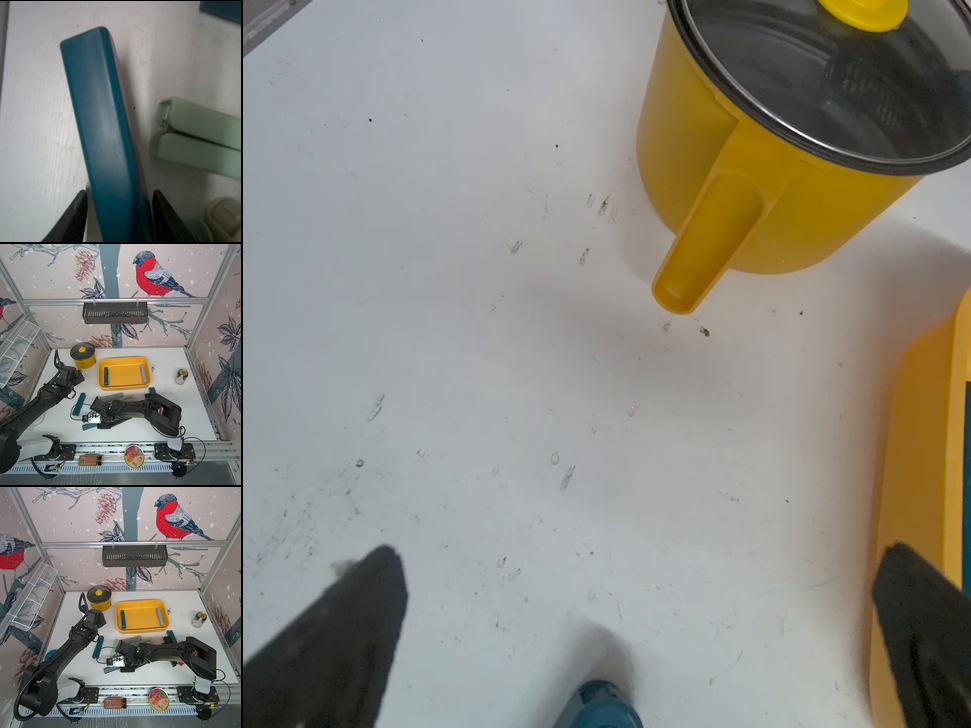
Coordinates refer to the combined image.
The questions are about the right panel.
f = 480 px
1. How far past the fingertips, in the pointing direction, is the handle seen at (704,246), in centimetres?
14.4
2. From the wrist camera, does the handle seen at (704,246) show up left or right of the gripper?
right
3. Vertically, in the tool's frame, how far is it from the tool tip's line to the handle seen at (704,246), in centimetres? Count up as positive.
0.7
